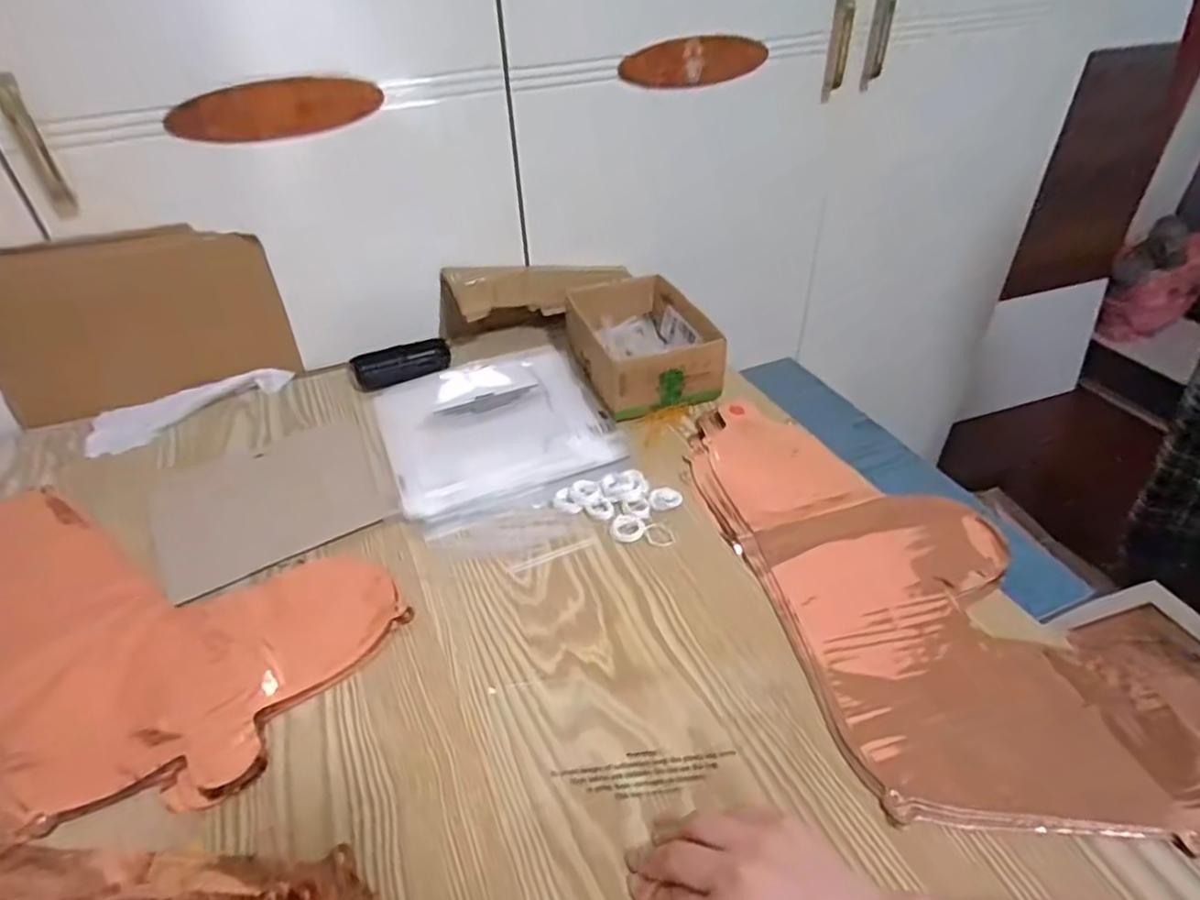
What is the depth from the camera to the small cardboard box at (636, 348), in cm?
73.6
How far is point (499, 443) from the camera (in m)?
0.674
